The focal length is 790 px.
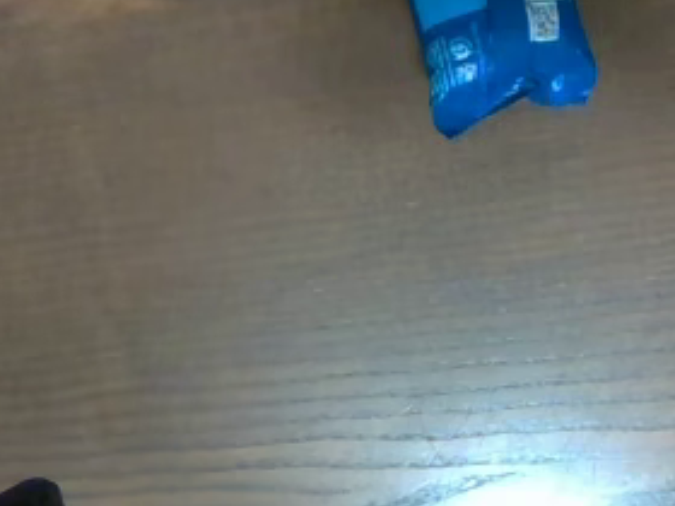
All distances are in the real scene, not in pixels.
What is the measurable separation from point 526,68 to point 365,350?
11.1cm

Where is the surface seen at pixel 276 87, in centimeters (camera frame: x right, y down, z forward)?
(-2.0, -5.7, 27.6)

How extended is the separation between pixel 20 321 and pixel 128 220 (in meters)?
0.055

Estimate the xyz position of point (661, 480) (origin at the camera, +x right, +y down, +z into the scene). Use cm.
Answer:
(11.4, 8.0, 26.3)

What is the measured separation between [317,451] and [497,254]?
0.313ft

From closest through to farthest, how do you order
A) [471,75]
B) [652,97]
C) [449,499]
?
[471,75]
[652,97]
[449,499]

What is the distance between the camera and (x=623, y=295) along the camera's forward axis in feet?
0.855

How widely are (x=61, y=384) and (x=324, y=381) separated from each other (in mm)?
96

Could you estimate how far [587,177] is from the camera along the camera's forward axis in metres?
0.260

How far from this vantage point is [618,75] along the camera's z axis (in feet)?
0.841

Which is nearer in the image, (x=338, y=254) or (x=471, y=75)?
(x=471, y=75)

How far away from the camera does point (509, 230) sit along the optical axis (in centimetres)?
26.6

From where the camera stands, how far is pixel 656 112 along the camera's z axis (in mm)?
255

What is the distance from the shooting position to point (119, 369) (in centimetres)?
29.2

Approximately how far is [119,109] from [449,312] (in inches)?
5.34

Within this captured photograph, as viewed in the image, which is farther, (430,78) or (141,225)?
(141,225)

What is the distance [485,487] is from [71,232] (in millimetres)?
173

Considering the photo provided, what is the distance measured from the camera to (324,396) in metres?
0.280

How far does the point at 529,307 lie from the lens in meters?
0.266

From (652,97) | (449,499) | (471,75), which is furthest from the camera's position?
(449,499)

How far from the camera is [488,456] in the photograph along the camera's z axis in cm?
27.2

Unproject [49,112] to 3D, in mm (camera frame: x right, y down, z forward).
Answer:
(-100, -50, 290)

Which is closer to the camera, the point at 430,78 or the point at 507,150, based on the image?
the point at 430,78
